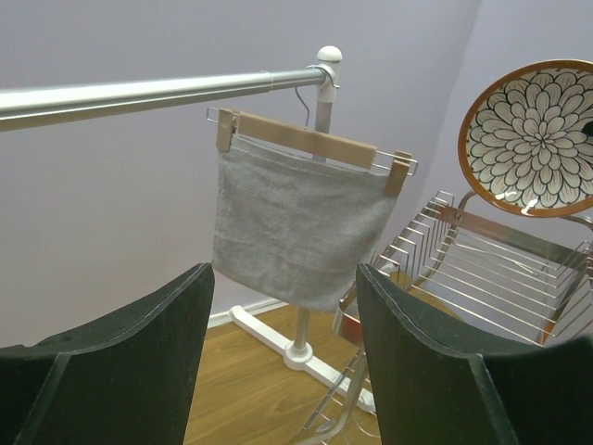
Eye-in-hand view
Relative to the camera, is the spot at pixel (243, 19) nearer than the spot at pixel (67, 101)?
no

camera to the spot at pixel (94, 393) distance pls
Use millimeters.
roughly 64 millimeters

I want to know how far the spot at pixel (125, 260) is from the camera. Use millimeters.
roughly 668 millimeters

